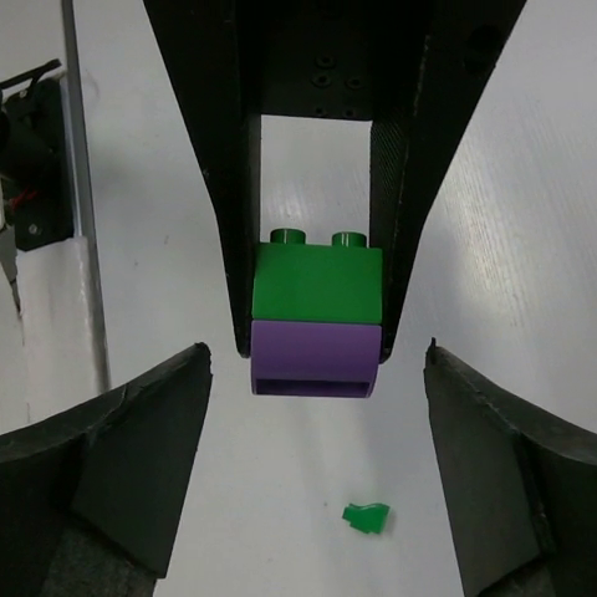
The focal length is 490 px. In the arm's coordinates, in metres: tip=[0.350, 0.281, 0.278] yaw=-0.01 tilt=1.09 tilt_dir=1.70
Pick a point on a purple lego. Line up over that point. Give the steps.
Purple lego: pixel (300, 357)
Going straight down, the gripper lands at: (316, 356)
Error right in the image ≈ 0.005 m, ignoring height (the point only appears left of the landing spot because of the viewpoint)
Error up in the image ≈ -0.003 m
Image right, in the arm's axes = (cos(yaw), sin(yaw)) = (cos(-0.01), sin(-0.01)) = (1.000, -0.010)
Image up, in the arm's axes = (-sin(yaw), cos(yaw)) = (0.010, 1.000)
Move = error right · image right + error up · image up = 0.005 · (1.000, -0.010) + (-0.003) · (0.010, 1.000) = (0.005, -0.003) m
New position = tip + move = (0.350, 0.281) + (0.005, -0.003) = (0.355, 0.278) m
Distance to move = √(0.005² + (-0.003)²) = 0.006 m
Lined up to begin with (within 0.02 m)? 0.006 < 0.02, so yes
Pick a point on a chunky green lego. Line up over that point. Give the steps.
Chunky green lego: pixel (305, 282)
Going straight down, the gripper lands at: (316, 356)
Error right in the image ≈ 0.008 m, ignoring height (the point only appears left of the landing spot because of the viewpoint)
Error up in the image ≈ 0.015 m
Image right, in the arm's axes = (cos(yaw), sin(yaw)) = (cos(-0.01), sin(-0.01)) = (1.000, -0.010)
Image up, in the arm's axes = (-sin(yaw), cos(yaw)) = (0.010, 1.000)
Move = error right · image right + error up · image up = 0.008 · (1.000, -0.010) + 0.015 · (0.010, 1.000) = (0.008, 0.015) m
New position = tip + move = (0.350, 0.281) + (0.008, 0.015) = (0.358, 0.296) m
Distance to move = √(0.008² + 0.015²) = 0.017 m
Lined up to begin with (within 0.02 m)? 0.017 < 0.02, so yes
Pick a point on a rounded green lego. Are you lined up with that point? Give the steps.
Rounded green lego: pixel (343, 239)
Going straight down, the gripper lands at: (316, 356)
Error right in the image ≈ 0.016 m
Error up in the image ≈ 0.027 m
Image right, in the arm's axes = (cos(yaw), sin(yaw)) = (cos(-0.01), sin(-0.01)) = (1.000, -0.010)
Image up, in the arm's axes = (-sin(yaw), cos(yaw)) = (0.010, 1.000)
Move = error right · image right + error up · image up = 0.016 · (1.000, -0.010) + 0.027 · (0.010, 1.000) = (0.016, 0.027) m
New position = tip + move = (0.350, 0.281) + (0.016, 0.027) = (0.366, 0.308) m
Distance to move = √(0.016² + 0.027²) = 0.031 m
Lined up (within 0.02 m)? 0.031 ≥ 0.02, so no
